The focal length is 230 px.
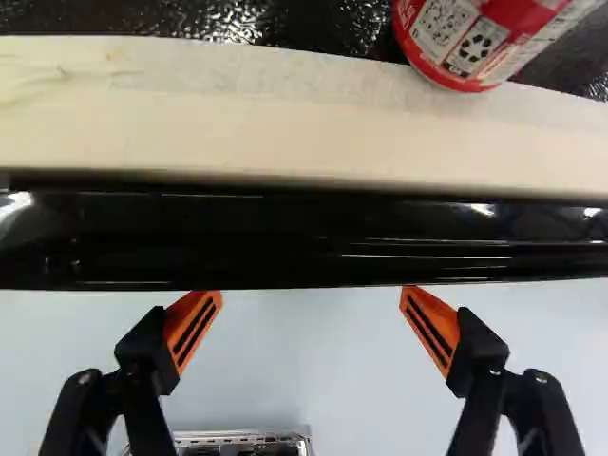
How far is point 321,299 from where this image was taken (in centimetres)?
85.2

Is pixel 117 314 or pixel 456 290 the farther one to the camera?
pixel 456 290

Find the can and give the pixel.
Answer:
[474, 39]

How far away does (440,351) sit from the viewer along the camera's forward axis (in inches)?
4.98

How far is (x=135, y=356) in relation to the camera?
103 mm

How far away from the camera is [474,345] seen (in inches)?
4.42

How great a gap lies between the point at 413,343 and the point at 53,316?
1259mm

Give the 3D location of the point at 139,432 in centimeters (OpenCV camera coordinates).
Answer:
(-6.2, 7.0, 7.8)

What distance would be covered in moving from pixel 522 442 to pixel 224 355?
84.7 cm

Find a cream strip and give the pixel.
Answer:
(285, 133)

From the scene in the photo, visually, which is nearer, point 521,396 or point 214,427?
point 521,396

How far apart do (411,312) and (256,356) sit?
0.77 metres

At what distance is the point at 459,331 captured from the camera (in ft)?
0.40

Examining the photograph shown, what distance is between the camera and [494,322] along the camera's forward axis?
94.7cm

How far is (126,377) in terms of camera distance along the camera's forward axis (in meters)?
0.10

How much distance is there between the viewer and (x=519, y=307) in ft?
3.18

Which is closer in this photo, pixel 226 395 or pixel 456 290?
pixel 226 395

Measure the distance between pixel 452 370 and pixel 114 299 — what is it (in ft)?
3.18

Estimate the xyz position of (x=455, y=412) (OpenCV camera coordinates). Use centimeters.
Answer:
(56.6, 69.1, 87.3)
